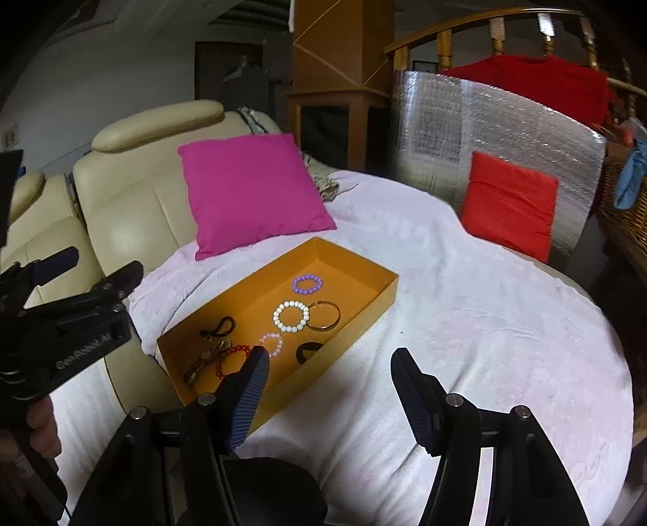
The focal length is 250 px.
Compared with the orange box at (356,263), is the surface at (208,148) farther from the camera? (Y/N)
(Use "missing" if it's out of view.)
Y.
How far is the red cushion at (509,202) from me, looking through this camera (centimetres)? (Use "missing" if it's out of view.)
72.2 centimeters.
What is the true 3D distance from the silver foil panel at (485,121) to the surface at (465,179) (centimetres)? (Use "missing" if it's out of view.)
29.9 centimeters.
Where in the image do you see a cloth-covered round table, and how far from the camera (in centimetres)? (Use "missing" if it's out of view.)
(505,323), 39.1 centimeters
